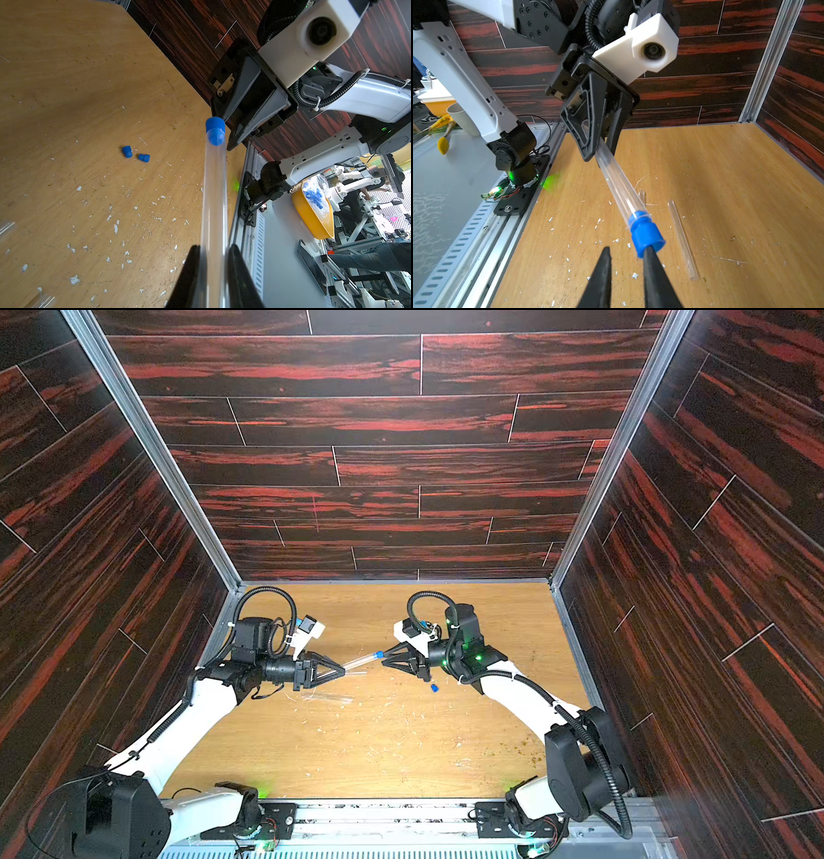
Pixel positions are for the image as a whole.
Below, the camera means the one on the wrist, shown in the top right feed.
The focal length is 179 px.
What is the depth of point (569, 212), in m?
0.416
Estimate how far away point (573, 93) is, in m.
0.198
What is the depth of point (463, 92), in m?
0.334
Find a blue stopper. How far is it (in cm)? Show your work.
Pixel: (646, 235)
Endpoints: (631, 237), (657, 227)
Apparent span = √((657 − 631)² + (237 − 227)²) = 28 px
Physical span ≈ 1.5 cm
Distance = focal length × physical span ÷ apparent span = 179 × 1.5 ÷ 28 = 9.6 cm
